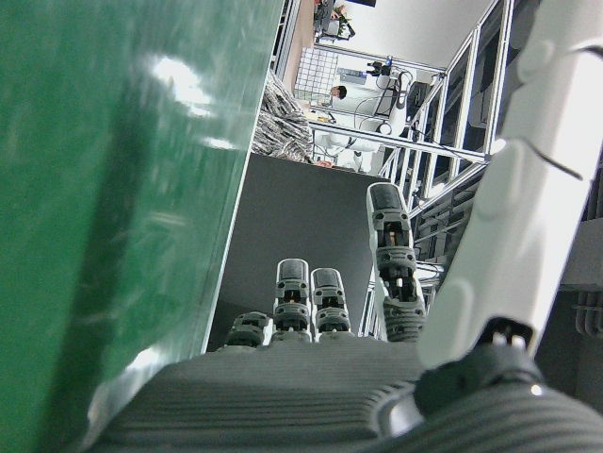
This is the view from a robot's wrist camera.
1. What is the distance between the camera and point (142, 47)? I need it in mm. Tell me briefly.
The distance from the camera to point (142, 47) is 78 millimetres.
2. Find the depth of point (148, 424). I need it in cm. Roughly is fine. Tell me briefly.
Point (148, 424) appears at a camera distance of 8 centimetres.
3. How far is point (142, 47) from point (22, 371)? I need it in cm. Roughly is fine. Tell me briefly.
The distance from point (142, 47) to point (22, 371) is 6 centimetres.
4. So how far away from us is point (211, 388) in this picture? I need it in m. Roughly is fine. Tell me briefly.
Along the camera's viewing axis, point (211, 388) is 0.08 metres out.
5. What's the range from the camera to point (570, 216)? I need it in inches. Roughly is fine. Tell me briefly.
From the lens, point (570, 216) is about 3 inches away.
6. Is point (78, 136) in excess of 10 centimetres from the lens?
No
